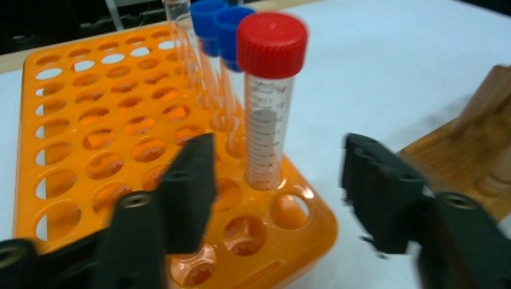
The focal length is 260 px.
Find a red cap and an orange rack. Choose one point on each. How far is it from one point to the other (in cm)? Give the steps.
Red cap: pixel (271, 33), depth ≈ 7.1 cm
Orange rack: pixel (112, 114), depth ≈ 16.1 cm
Difference in the image plane ≈ 9.4 cm
Depth difference = 16.1 - 7.1 = 9.0 cm
Straight-line distance = sqrt(difference in the image plane^2 + depth difference^2) = sqrt(9.4^2 + 9.0^2) = 13.0 cm
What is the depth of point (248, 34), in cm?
7.0
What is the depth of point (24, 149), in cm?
14.1
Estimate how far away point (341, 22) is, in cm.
37.5
